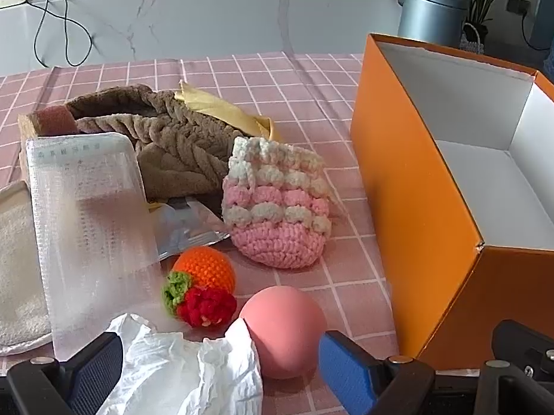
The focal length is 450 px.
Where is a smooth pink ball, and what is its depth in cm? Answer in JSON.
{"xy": [282, 331], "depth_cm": 24.1}
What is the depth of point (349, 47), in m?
1.60
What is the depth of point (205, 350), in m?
0.24
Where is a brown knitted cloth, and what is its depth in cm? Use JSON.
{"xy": [171, 134], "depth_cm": 35.5}
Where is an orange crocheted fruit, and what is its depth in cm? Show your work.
Position in the image: (205, 270)
Edges: (176, 260), (235, 274)
Size in pixels = sqrt((235 - 176)**2 + (274 - 260)**2) = 61 px
Real size ~ 3.9 cm
Distance from the camera = focal length * real size / size in pixels = 450 * 3.9 / 61 = 28.8 cm
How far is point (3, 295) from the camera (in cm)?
28.7
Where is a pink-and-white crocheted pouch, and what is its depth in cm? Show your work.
Position in the image: (275, 211)
Edges: (275, 267), (279, 142)
Size in pixels = sqrt((279 - 275)**2 + (267 - 142)**2) = 125 px
Real size ~ 9.3 cm
Distance from the camera = focal length * real size / size in pixels = 450 * 9.3 / 125 = 33.5 cm
